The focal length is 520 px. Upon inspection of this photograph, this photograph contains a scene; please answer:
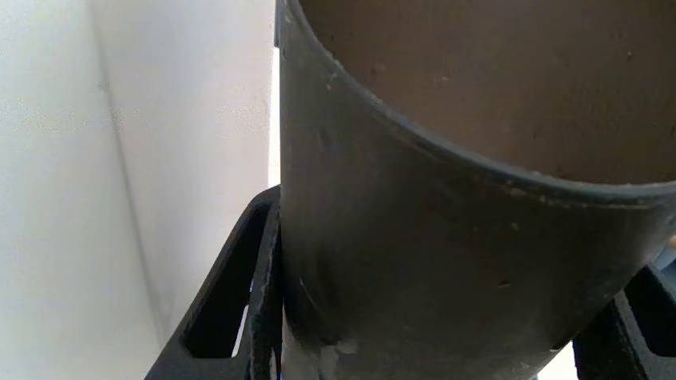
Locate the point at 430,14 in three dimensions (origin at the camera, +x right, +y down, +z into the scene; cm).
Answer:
(2.6, -4.9, 14.6)

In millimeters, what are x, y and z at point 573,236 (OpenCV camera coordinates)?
(34, 7, 74)

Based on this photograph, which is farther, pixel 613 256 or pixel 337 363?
pixel 337 363

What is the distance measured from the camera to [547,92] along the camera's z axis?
0.473 feet

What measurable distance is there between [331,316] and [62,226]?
5.7 centimetres

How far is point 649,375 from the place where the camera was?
9.5 cm

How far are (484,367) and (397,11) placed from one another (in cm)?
9.4

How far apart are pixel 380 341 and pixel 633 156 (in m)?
0.076

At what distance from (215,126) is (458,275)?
0.088 meters

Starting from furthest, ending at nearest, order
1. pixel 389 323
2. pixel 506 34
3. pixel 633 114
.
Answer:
1. pixel 506 34
2. pixel 633 114
3. pixel 389 323

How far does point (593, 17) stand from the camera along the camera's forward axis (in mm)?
129

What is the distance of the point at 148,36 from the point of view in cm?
10.4

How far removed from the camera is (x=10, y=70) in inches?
3.29

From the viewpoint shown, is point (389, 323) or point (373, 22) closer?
point (389, 323)

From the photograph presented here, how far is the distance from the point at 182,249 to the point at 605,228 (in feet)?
0.359

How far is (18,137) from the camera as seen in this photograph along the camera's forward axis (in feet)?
0.291

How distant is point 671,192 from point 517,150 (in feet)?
0.291

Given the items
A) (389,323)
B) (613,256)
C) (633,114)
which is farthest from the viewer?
(633,114)

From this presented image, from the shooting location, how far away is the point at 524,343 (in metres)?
0.101

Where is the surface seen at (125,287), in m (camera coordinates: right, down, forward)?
(-0.049, 0.023, 0.123)

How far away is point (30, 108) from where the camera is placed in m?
0.088

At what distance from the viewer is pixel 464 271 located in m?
0.083

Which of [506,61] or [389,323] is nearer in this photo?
[389,323]
